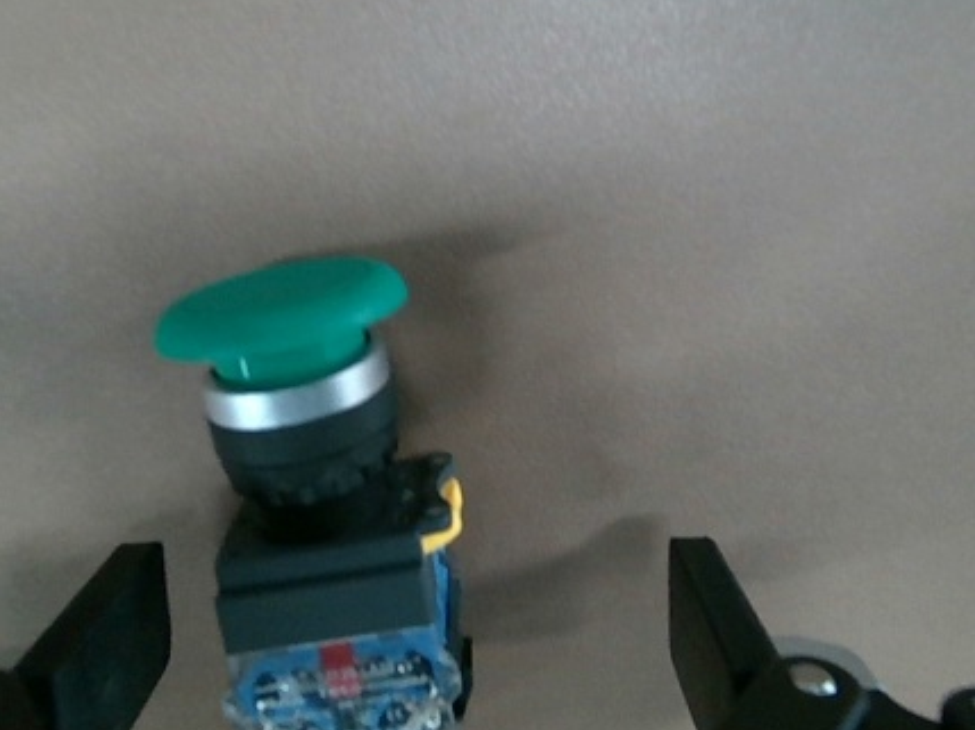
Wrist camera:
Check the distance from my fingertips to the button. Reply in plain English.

From the end effector fingertips to the button it is 5.6 centimetres.

